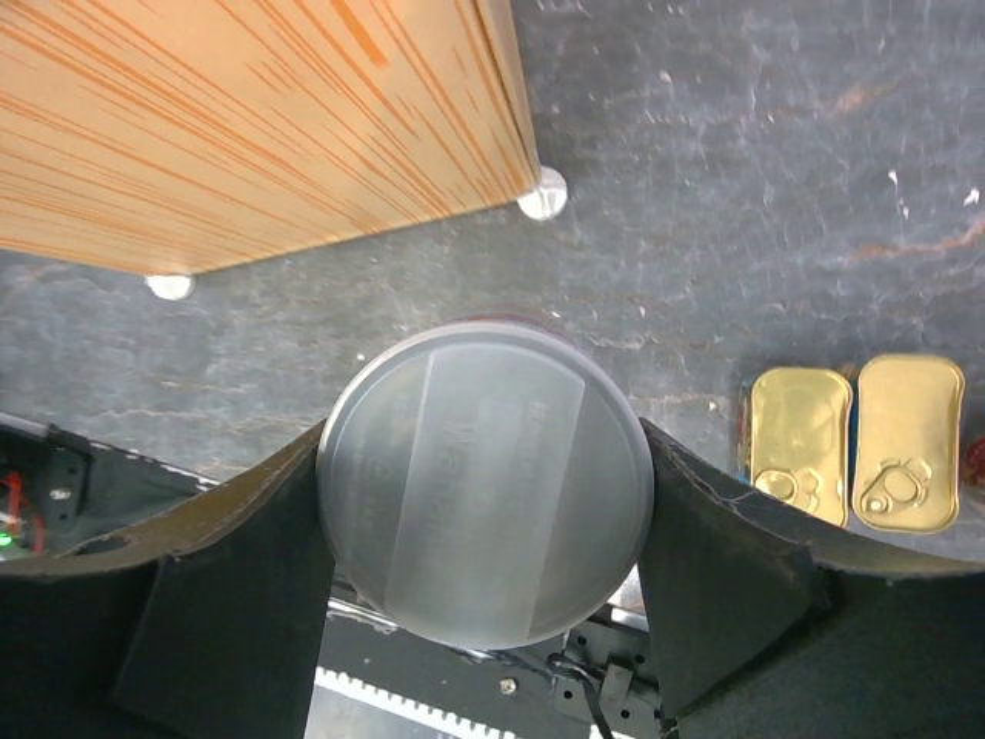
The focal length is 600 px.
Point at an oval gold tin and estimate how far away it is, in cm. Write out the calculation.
Location: (904, 491)
Edge pixels: (903, 531), (912, 356)
Apparent span = √((912 − 903)² + (531 − 356)²) = 175 px
Physical span ≈ 10.0 cm
Distance = focal length × physical span / apparent span = 600 × 10.0 / 175 = 34.3 cm
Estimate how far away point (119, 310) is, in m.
0.493
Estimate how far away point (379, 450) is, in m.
0.118
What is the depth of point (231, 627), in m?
0.082
